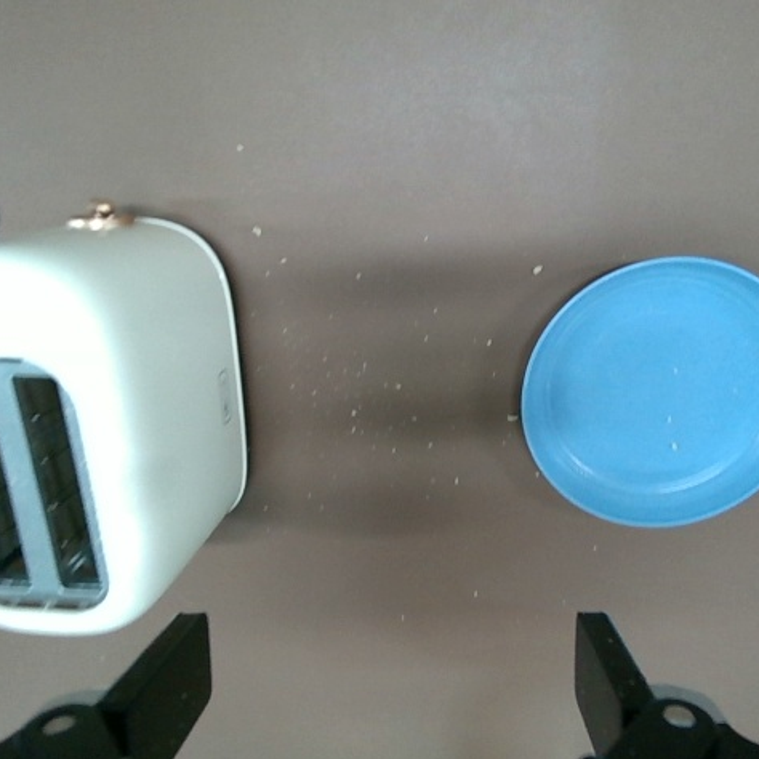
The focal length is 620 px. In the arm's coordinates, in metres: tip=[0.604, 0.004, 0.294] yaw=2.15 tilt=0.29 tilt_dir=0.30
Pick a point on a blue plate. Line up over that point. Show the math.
Blue plate: at (670, 388)
Where the gripper would land: (453, 327)
Gap right in the image ≈ 0.156 m
Gap up in the image ≈ -0.043 m
Image right, in the arm's axes = (cos(yaw), sin(yaw)) = (cos(2.15), sin(2.15)) = (-0.547, 0.837)
Image up, in the arm's axes = (-sin(yaw), cos(yaw)) = (-0.837, -0.547)
Move = gap right * image right + gap up * image up = 0.156 * (-0.547, 0.837) + (-0.043) * (-0.837, -0.547) = (-0.049, 0.154) m
Target = tip + move = (0.604, 0.004) + (-0.049, 0.154) = (0.555, 0.158) m
Length of the move = sqrt((-0.049)^2 + 0.154^2) = 0.162 m
Lined up before the move (within 0.02 m)? 0.162 >= 0.02, so no
